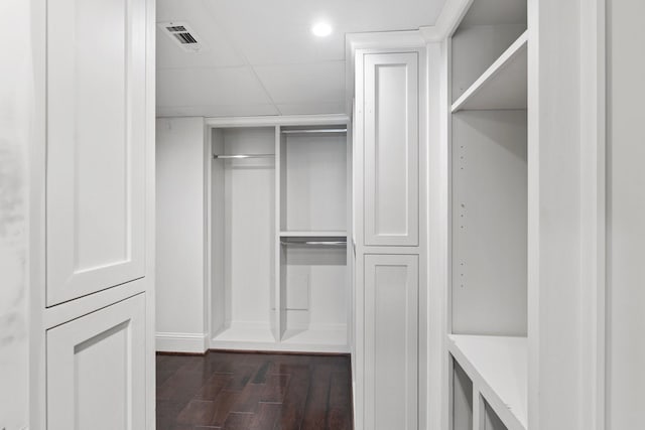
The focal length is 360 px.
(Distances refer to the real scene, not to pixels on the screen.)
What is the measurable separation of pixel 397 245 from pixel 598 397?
3.83ft

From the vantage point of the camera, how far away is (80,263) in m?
0.83

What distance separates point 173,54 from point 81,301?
174 centimetres

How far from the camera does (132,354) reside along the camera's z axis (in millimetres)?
1037

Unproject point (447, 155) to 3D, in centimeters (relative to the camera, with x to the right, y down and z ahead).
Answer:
(60, -28, 169)

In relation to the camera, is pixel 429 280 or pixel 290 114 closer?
pixel 429 280

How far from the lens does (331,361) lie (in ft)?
11.3

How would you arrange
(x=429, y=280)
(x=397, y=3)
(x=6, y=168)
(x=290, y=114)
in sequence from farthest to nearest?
1. (x=290, y=114)
2. (x=429, y=280)
3. (x=397, y=3)
4. (x=6, y=168)

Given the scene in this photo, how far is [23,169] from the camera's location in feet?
2.23

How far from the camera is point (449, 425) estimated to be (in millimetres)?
1701

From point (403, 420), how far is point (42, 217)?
1.91 m

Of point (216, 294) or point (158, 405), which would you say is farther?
point (216, 294)

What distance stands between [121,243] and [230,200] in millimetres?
3040

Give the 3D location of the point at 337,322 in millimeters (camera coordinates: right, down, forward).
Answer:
(160, 1179, 3885)

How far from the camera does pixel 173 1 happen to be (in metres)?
1.55

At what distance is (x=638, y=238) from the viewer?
724 millimetres

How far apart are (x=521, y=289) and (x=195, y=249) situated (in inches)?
113

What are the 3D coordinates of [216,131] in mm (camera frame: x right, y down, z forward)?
(-1134, -892, 3787)

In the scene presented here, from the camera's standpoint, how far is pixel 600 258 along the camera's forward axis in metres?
0.80

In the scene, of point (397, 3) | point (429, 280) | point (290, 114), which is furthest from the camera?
point (290, 114)

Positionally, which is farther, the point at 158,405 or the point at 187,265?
the point at 187,265

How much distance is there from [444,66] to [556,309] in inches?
51.4

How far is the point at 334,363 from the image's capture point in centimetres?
338
